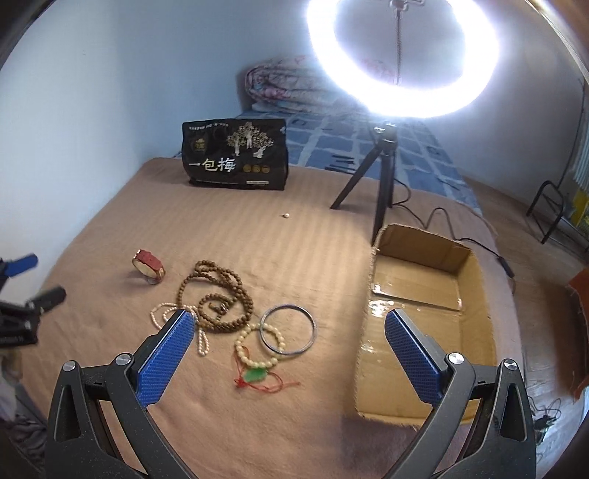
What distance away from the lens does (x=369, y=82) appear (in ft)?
0.78

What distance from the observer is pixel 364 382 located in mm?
207

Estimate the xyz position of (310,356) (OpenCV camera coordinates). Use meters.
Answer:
(0.023, 0.130, 0.240)

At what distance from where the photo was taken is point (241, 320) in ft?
0.86

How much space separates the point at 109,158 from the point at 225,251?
460 mm

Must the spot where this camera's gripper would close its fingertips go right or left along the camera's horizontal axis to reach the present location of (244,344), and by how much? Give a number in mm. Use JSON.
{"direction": "left", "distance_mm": 55}

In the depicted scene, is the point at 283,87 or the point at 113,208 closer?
the point at 113,208

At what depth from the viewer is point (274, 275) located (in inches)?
12.70

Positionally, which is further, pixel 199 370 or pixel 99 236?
pixel 99 236

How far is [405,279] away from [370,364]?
0.14m

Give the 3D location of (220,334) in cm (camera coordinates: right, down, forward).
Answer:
(-8.7, 11.1, 25.8)

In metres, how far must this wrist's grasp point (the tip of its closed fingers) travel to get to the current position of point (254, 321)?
0.16

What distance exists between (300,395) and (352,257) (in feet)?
0.72

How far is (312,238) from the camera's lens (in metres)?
0.37

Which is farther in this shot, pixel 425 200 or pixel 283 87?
pixel 283 87

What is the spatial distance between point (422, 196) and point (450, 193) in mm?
152

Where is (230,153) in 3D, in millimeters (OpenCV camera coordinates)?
(-124, -189, 432)

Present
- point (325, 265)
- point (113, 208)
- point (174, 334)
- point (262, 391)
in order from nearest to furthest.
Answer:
point (174, 334), point (262, 391), point (325, 265), point (113, 208)

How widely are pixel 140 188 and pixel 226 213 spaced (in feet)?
0.97

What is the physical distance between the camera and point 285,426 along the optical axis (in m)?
0.18

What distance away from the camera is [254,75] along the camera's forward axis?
2.739 ft

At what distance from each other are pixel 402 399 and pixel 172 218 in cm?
48.3

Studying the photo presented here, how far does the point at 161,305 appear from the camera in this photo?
279 mm

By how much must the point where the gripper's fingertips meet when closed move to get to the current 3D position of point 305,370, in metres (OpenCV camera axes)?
(0.016, 0.106, 0.098)

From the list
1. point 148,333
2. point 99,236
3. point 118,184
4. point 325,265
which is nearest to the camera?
point 148,333

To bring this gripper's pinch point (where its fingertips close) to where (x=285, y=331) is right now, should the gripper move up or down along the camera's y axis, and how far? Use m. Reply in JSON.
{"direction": "down", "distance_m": 0.070}

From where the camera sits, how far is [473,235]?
378 millimetres
